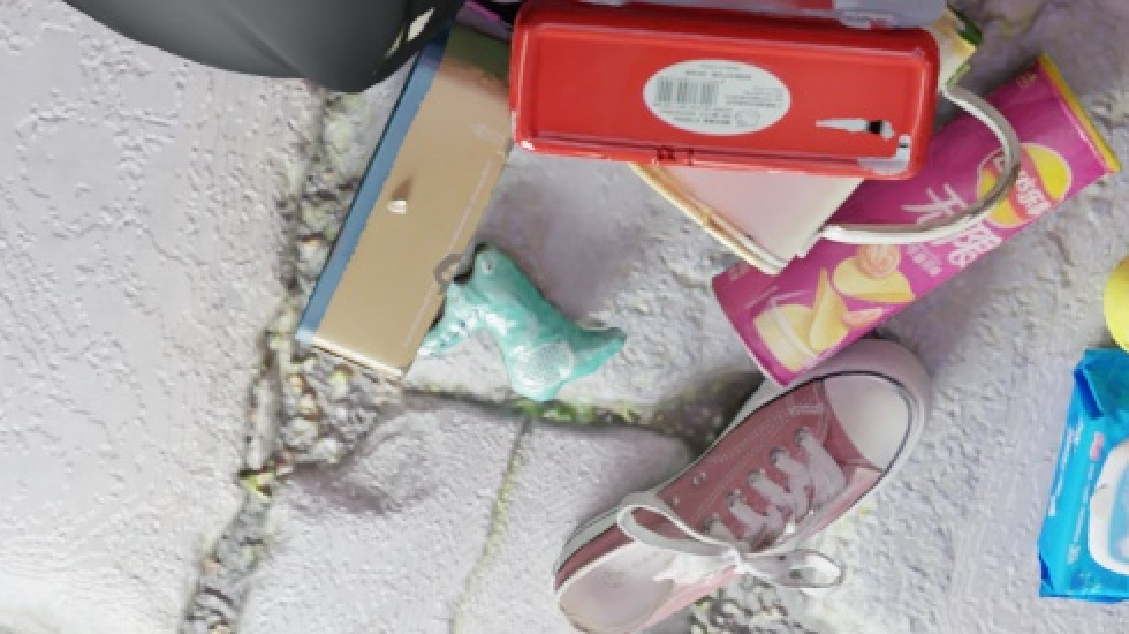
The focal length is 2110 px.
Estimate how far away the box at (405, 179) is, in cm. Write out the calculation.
Opposite edges: (495, 36), (349, 363)
True size across the view ≈ 17.7 cm
Size in the image = sqrt((495 - 349)^2 + (363 - 36)^2) = 358 px
Depth = focal length * true size / size in the image = 2110 * 17.7 / 358 = 104.3 cm
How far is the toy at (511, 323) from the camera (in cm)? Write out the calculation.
Opposite edges: (448, 285), (587, 377)
True size across the view ≈ 8.7 cm
Size in the image = sqrt((587 - 448)^2 + (377 - 285)^2) = 167 px
Depth = focal length * true size / size in the image = 2110 * 8.7 / 167 = 109.9 cm
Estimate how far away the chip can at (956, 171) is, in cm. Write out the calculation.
Opposite edges: (740, 339), (1085, 109)
True size across the view ≈ 21.4 cm
Size in the image = sqrt((1085 - 740)^2 + (339 - 109)^2) = 415 px
Depth = focal length * true size / size in the image = 2110 * 21.4 / 415 = 108.8 cm
